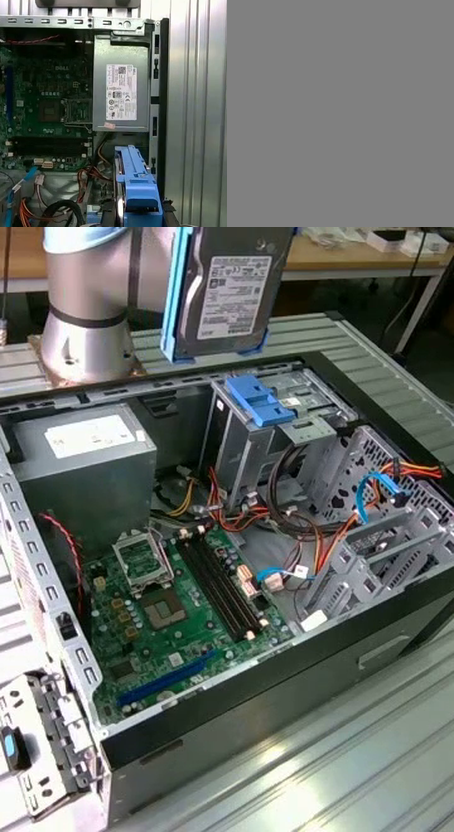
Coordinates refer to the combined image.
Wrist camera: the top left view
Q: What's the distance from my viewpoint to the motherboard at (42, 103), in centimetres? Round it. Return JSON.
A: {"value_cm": 49}
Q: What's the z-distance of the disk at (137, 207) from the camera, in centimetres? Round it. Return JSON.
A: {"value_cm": 13}
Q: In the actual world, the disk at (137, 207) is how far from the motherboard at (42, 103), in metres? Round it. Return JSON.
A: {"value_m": 0.39}
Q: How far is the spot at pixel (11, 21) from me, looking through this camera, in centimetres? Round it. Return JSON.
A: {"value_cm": 33}
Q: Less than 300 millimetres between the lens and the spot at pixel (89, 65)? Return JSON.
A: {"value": false}
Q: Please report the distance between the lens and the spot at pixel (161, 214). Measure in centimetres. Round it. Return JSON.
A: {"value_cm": 13}
